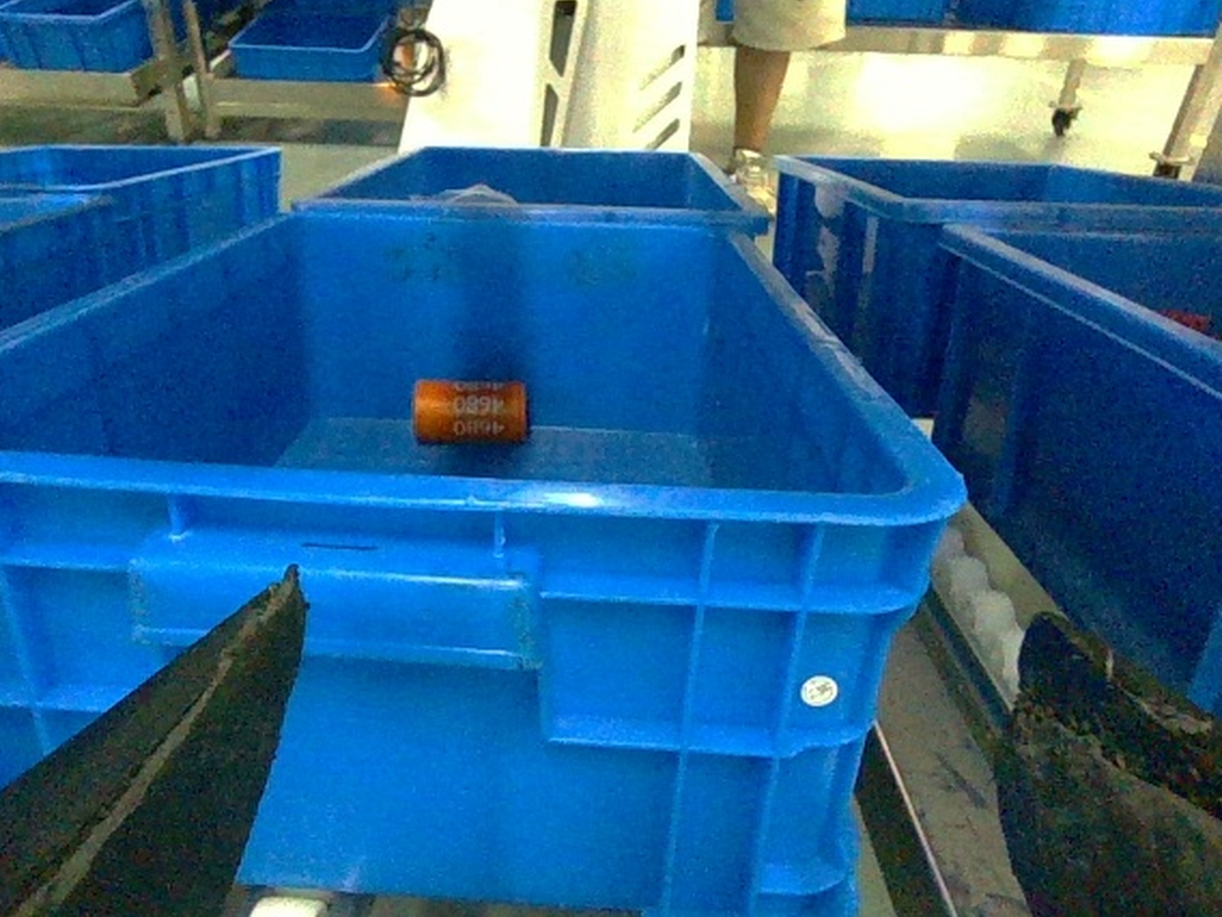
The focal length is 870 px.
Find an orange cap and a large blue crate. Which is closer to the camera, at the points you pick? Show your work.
Orange cap: at (455, 412), depth ~ 59.6 cm
Large blue crate: at (627, 616), depth ~ 22.8 cm
Compare the depths: 22.8 < 59.6
Answer: large blue crate
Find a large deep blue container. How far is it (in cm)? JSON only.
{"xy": [1081, 401], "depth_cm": 44.2}
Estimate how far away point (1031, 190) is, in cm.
98.6
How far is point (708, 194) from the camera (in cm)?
82.0
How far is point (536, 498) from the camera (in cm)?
21.1
